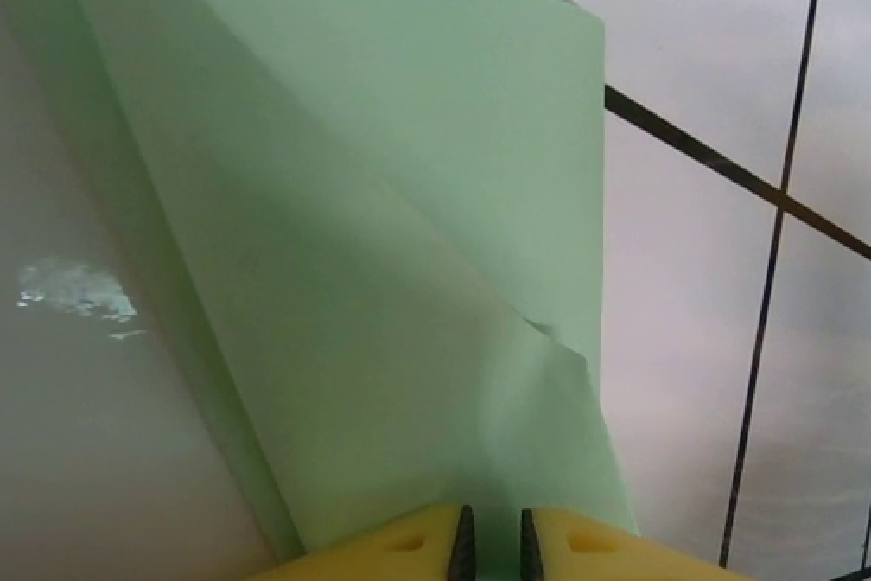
Robot, how far forward along the gripper's axis is the green sheet at [339, 151] from your fingertips, in millimetres? -> About 8 millimeters.
To get my fingers lined up with the green sheet at [339, 151], which way and how far do I move sideways, in millimetres? -> It's 18 millimeters to the left.
For the gripper to line up with the green sheet at [339, 151], what vertical move in the gripper's frame is needed, in millimetres? -> 52 millimeters up relative to the gripper axis.
